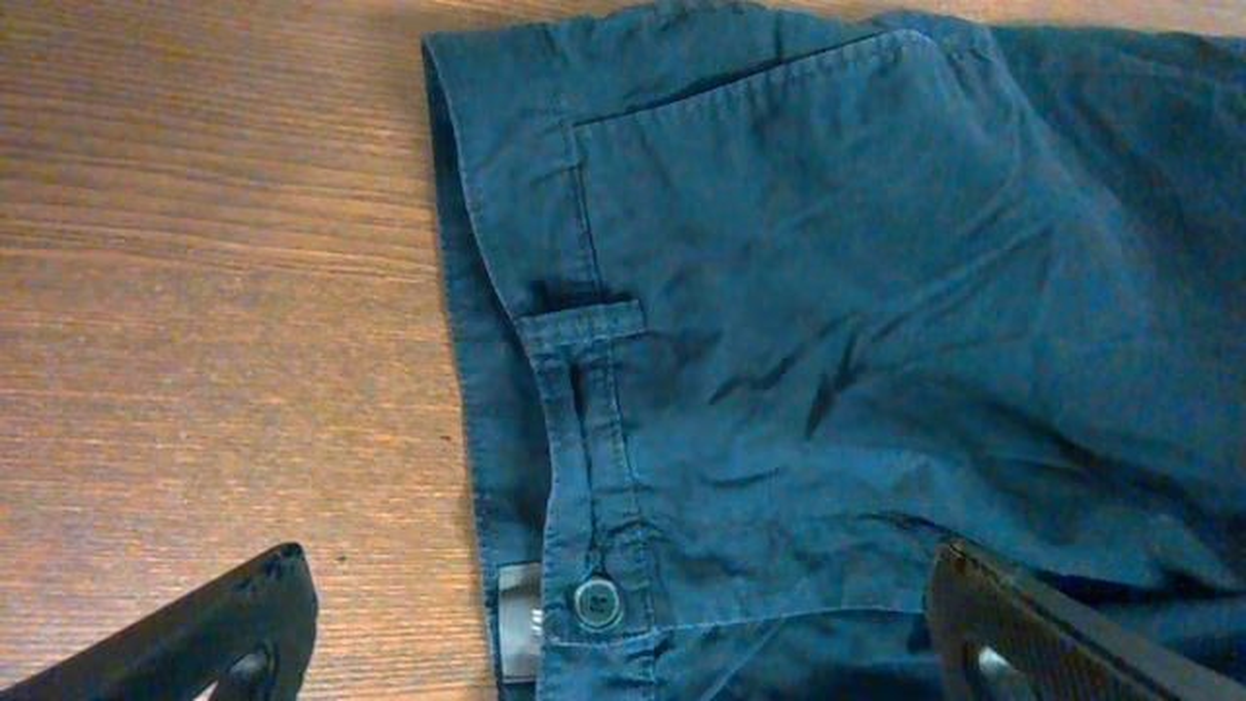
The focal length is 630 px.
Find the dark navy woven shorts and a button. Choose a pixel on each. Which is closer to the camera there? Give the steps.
Dark navy woven shorts: at (845, 250), depth ≈ 25.0 cm
Button: at (598, 606), depth ≈ 21.3 cm
Depths: 21.3 < 25.0
Closer: button
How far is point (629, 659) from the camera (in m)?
0.218
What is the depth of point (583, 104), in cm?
23.3
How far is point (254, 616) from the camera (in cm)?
8.0
